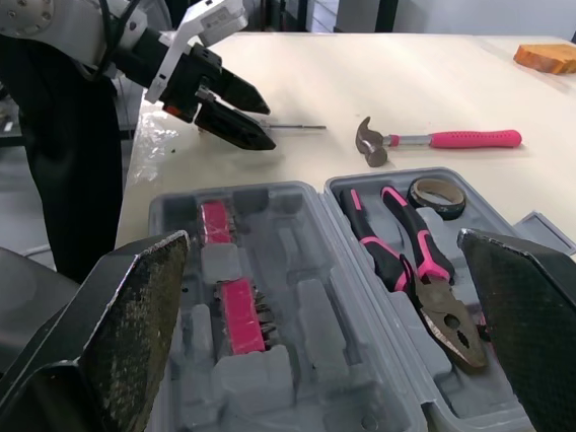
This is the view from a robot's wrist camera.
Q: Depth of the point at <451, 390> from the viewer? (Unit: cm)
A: 19.0 centimetres.
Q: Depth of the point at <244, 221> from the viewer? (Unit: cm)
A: 28.7 centimetres.
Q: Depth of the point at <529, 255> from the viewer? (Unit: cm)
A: 7.4 centimetres.
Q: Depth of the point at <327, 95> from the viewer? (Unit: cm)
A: 47.7 centimetres.
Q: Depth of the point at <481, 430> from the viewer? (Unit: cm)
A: 17.5 centimetres.
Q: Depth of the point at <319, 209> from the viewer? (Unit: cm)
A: 28.3 centimetres.
